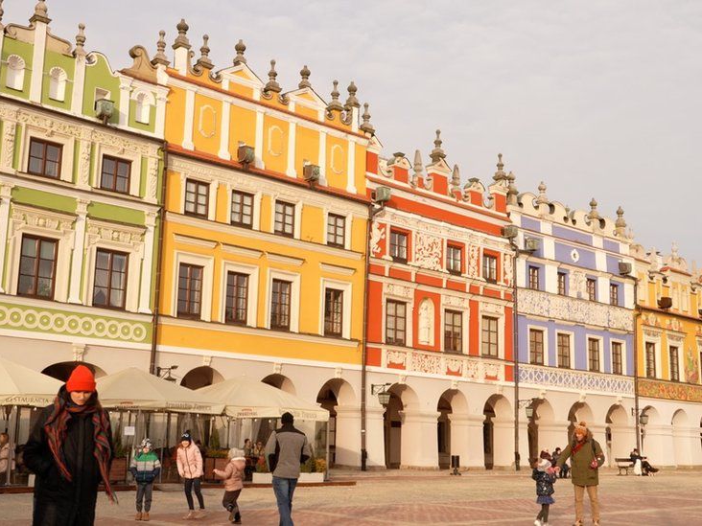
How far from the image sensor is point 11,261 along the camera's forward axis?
24.3 meters

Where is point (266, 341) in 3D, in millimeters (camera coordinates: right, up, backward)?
(-2704, -2504, -29579)

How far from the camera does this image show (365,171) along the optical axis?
33.9 m

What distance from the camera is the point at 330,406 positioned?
3527cm

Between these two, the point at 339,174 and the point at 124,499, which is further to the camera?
the point at 339,174

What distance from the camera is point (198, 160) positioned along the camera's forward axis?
93.4ft

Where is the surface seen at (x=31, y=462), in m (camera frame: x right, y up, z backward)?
(-2.12, -1.32, -6.11)

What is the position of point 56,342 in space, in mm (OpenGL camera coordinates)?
(-7890, -2130, -24703)

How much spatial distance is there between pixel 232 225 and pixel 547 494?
1592 cm

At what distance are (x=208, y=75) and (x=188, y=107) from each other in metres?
1.37

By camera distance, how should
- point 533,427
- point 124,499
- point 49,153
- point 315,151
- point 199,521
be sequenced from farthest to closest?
point 533,427 → point 315,151 → point 49,153 → point 124,499 → point 199,521

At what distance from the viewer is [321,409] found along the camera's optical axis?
81.1 ft

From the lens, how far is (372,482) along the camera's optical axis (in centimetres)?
2725

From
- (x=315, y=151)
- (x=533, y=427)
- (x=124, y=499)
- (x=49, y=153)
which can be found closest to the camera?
(x=124, y=499)

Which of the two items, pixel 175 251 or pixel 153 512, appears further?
pixel 175 251

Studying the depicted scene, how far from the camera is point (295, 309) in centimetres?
3059

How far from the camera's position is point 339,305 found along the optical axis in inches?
1266

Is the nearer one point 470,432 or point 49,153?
point 49,153

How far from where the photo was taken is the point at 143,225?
2696 cm

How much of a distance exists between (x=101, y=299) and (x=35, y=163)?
4.16 metres

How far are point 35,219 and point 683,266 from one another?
35.7 m

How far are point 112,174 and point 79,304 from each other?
3981 mm

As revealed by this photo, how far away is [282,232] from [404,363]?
23.0ft
